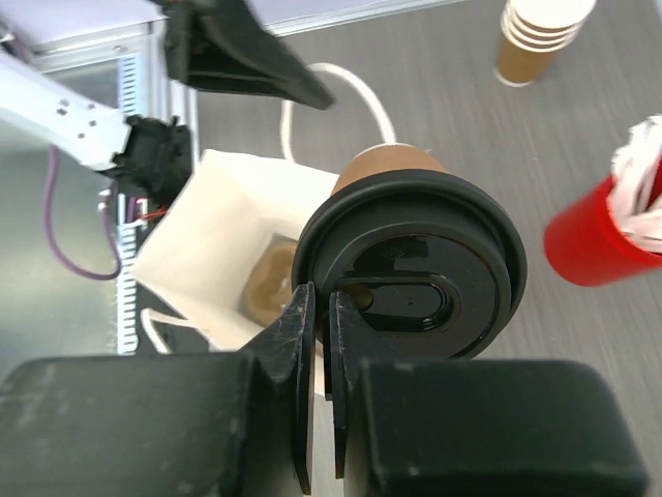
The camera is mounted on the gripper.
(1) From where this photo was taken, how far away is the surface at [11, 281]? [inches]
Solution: 23.4 inches
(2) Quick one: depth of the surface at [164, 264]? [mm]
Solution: 323 millimeters
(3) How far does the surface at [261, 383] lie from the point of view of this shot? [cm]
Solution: 4.3 centimeters
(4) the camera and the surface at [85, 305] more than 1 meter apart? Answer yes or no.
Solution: no
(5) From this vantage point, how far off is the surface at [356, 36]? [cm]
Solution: 63.3 centimeters
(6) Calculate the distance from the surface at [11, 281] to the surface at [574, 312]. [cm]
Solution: 78.2 centimeters
